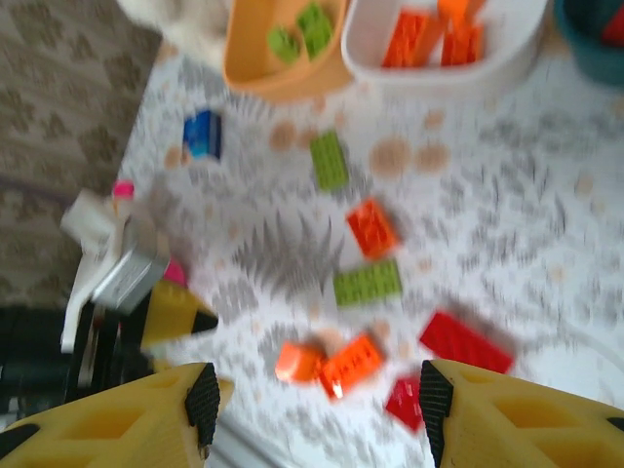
How far is it, along the gripper's heading, from the fingertips to the teal bin located at (599,60)? Roughly is fine.
=> 19cm
Could you estimate how far the red lego located at (404,407) is from the fingertips of the gripper? Roughly is fine.
=> 23cm
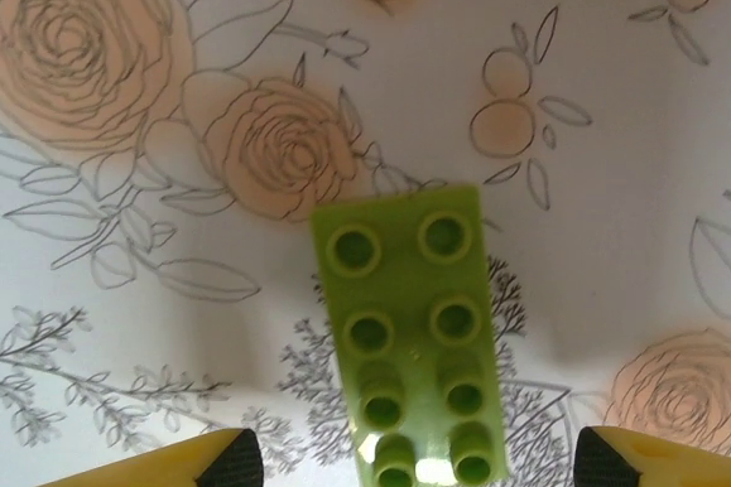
Could you estimate how far the green lego located at (402,258) is from the fingertips of the gripper? Roughly is fine.
=> 4cm
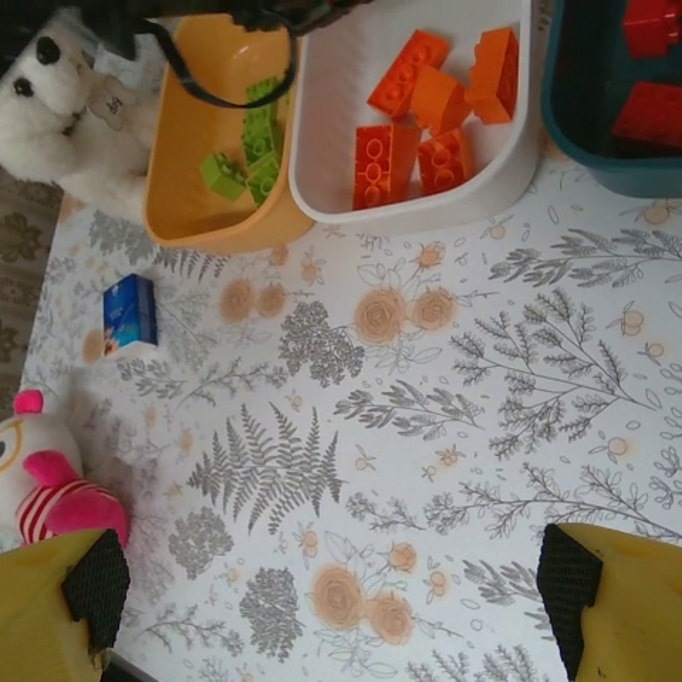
Could you estimate how far the white rounded plastic bin located at (348,56) is from the fingertips of the gripper? Roughly is fine.
=> 42cm
